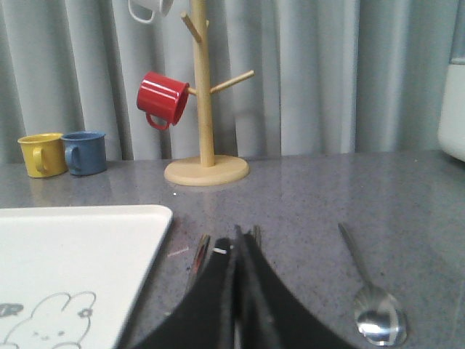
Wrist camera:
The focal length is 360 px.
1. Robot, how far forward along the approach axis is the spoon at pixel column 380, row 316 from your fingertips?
4.6 inches
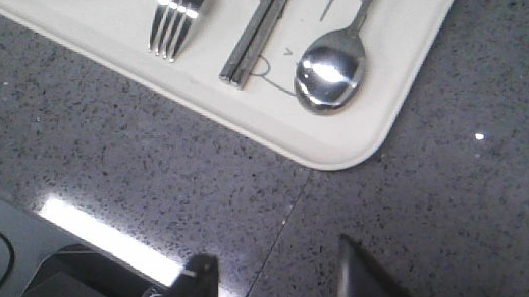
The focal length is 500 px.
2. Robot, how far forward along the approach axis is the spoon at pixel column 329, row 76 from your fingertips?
6.9 inches
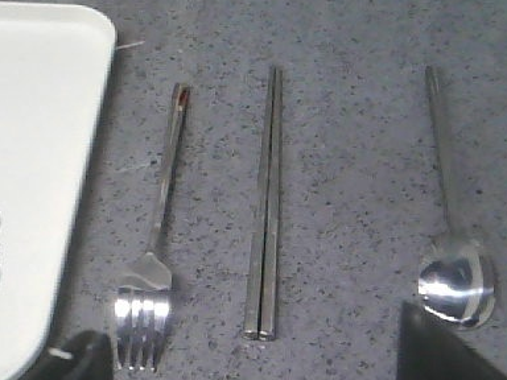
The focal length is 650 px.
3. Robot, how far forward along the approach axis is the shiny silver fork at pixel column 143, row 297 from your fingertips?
6.8 inches
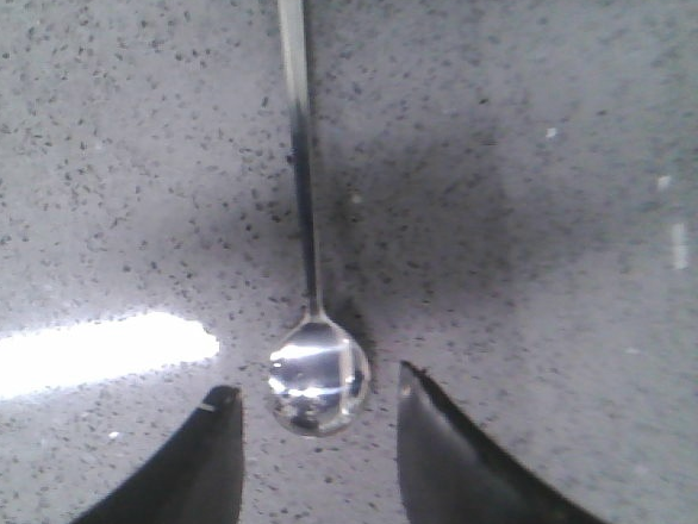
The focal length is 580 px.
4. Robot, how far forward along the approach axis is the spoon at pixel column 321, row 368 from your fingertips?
3.4 inches
